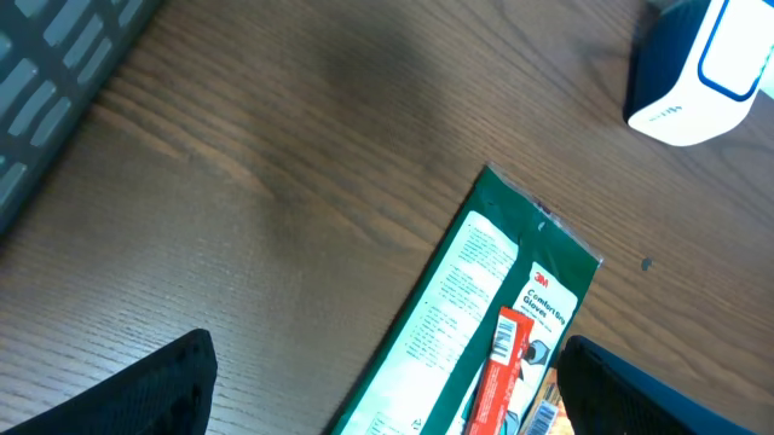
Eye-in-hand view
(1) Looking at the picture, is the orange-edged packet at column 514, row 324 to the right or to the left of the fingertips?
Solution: right
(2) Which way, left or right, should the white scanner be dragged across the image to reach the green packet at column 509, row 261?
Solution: left
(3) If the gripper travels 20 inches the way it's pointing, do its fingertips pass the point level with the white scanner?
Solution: yes
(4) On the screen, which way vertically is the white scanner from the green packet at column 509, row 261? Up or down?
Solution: up
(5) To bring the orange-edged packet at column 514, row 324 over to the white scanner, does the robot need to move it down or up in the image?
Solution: up
